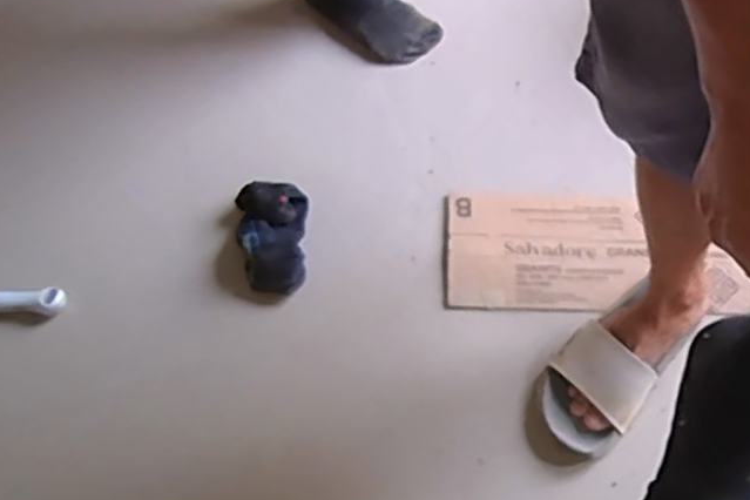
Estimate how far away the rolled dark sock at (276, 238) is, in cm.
95.7
